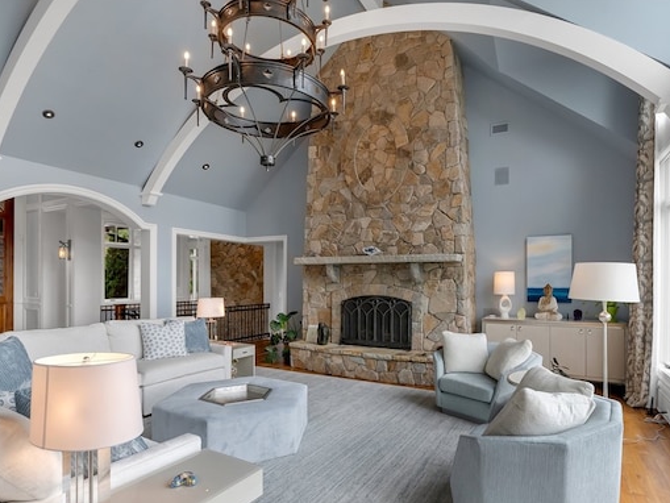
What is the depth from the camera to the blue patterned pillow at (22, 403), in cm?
211.8
